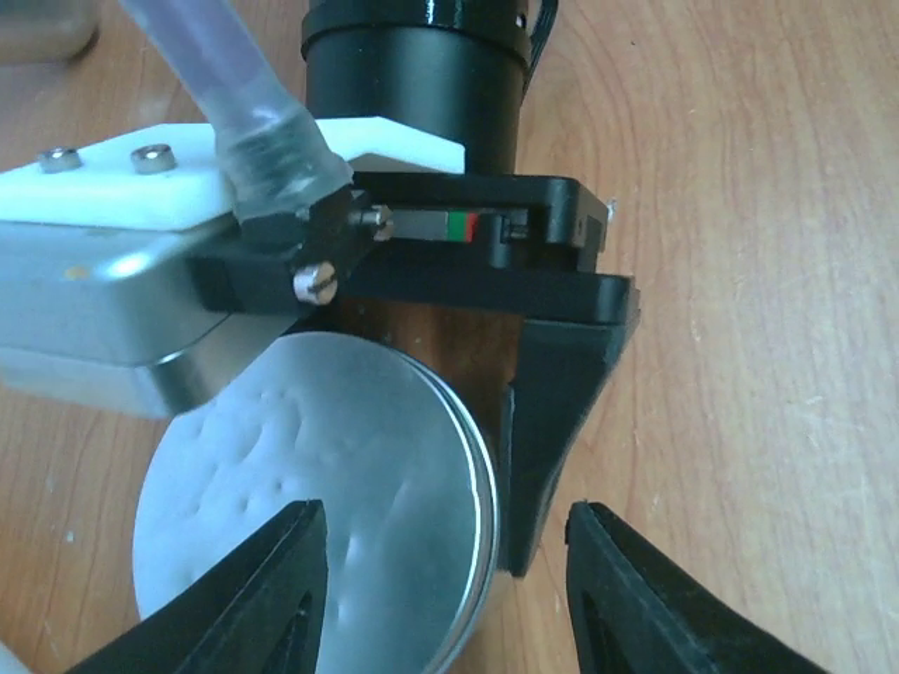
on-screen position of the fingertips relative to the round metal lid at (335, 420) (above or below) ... below
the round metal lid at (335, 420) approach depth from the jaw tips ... 3.1 centimetres
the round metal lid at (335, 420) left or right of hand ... left
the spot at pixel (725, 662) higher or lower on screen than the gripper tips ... lower
